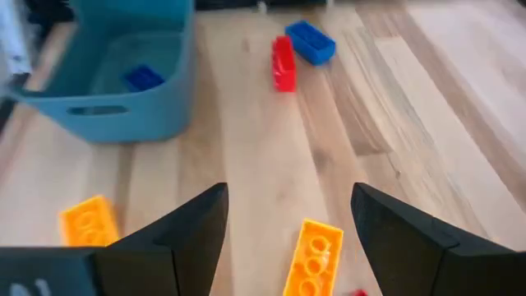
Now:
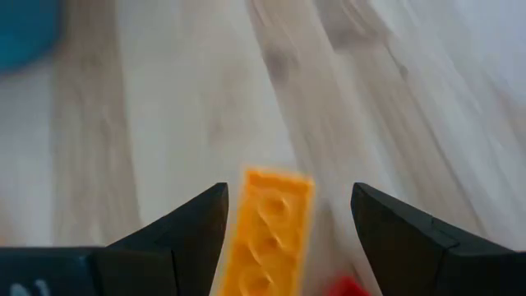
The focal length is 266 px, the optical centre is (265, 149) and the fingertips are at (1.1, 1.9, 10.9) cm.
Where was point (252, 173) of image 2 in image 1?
[307, 223]
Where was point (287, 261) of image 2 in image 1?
[325, 276]
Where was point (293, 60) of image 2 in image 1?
[330, 159]
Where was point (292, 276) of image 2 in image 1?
[328, 285]
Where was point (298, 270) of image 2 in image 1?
[332, 282]
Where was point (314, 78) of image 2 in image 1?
[343, 172]
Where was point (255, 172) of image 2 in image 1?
[308, 222]
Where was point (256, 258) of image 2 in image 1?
[308, 273]
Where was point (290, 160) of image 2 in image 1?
[325, 219]
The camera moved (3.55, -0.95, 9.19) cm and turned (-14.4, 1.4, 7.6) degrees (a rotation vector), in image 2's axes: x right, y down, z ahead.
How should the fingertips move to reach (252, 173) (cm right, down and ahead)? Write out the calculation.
Match in image 1: (307, 223)
Lens distortion: small
With the camera's turn undone = (307, 223) rotated by (14.4, -1.4, -7.6) degrees = (304, 149)
Disparity in x = 304 − 252 = 52 px
Pixels from centre = 304 − 265 = 39 px
Depth = (focal length × move right − pixels from centre × move ahead) / disparity = (266 × 3.55 − 39 × 9.19) / 52 = (944.3 − 358.41) / 52 = 585.89 / 52 = 11.3 cm
Right of the camera = (x − centre x) × depth / focal length = (252 − 265) × 11.3 / 266 = -0.6 cm
Down from the camera = (y − centre y) × depth / focal length = (173 − 149) × 11.3 / 266 = 1.0 cm
From the fingertips = (right, down, depth) − fingertips = (-0.6, 1.0, 11.3) − (1.1, 1.9, 10.9) = (-1.7, -0.9, 0.4) cm
Between the fingers? maybe
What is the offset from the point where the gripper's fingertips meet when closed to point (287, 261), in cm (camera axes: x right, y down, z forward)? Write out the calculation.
Match in image 1: (325, 276)
Lens distortion: small
With the camera's turn undone = (325, 276) rotated by (14.4, -1.4, -7.6) degrees = (325, 193)
Disparity in y = 193 − 261 = -68 px
Pixels from centre = 193 − 149 = 44 px
Depth = (focal length × move down − pixels from centre × move ahead) / disparity = (266 × (-0.95) − 44 × 9.19) / (-68) = (-252.7 − 404.36) / (-68) = -657.06 / (-68) = 9.7 cm
Right of the camera = (x − centre x) × depth / focal length = (287 − 265) × 9.7 / 266 = 0.8 cm
Down from the camera = (y − centre y) × depth / focal length = (261 − 149) × 9.7 / 266 = 4.1 cm
From the fingertips = (right, down, depth) − fingertips = (0.8, 4.1, 9.7) − (1.1, 1.9, 10.9) = (-0.3, 2.2, -1.2) cm
Between the fingers? maybe
